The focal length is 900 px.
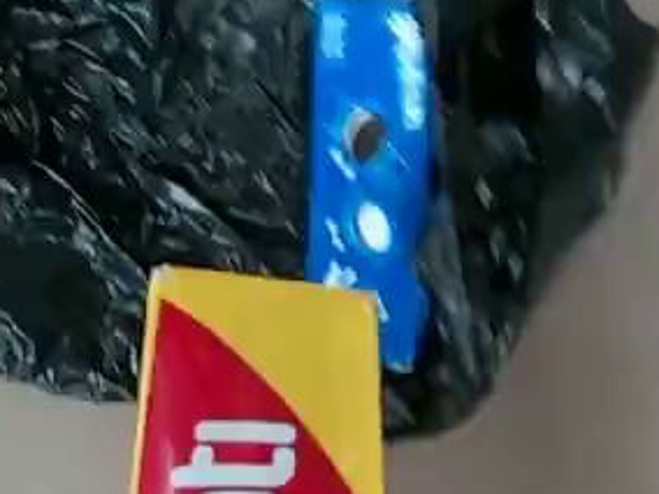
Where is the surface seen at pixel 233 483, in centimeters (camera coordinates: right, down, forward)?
(-1.1, 2.7, 10.0)

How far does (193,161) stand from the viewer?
1.565ft

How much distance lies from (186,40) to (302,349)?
368mm

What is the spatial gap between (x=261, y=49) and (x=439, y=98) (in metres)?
0.139

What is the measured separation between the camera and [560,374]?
1.573 ft

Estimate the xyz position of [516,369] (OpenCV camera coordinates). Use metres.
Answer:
(0.100, 0.066, 0.486)

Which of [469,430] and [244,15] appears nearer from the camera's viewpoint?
[244,15]

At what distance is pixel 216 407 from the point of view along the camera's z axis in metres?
0.104

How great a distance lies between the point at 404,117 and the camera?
1.226 feet

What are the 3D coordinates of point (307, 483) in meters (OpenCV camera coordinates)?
(-0.003, 0.027, 0.101)

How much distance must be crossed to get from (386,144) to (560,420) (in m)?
0.205

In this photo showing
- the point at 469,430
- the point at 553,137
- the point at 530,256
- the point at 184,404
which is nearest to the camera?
the point at 184,404

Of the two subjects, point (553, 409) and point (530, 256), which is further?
point (553, 409)

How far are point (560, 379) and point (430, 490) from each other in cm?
11.4

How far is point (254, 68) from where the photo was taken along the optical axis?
447 millimetres

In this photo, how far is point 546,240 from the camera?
0.364 meters

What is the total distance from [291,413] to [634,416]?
1.359 ft

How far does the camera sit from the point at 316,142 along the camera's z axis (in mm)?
392

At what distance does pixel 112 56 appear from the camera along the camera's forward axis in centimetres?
46.6

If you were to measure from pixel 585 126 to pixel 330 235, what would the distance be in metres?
0.125

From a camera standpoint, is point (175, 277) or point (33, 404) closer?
point (175, 277)

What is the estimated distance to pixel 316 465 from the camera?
102mm

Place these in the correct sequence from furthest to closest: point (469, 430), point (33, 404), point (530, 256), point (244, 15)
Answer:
point (33, 404) > point (469, 430) > point (244, 15) > point (530, 256)
